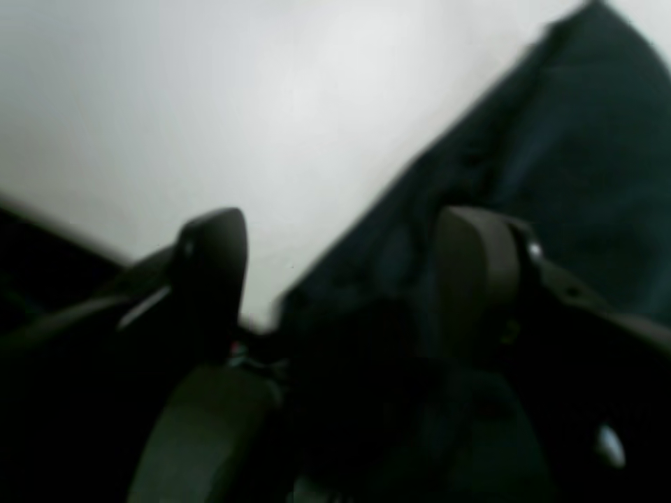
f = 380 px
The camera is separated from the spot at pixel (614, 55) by 20.8 centimeters.
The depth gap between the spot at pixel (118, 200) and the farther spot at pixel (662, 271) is 4.9 centimeters.
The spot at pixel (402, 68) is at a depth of 18.4 centimeters.
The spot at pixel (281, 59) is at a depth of 16.9 centimeters.
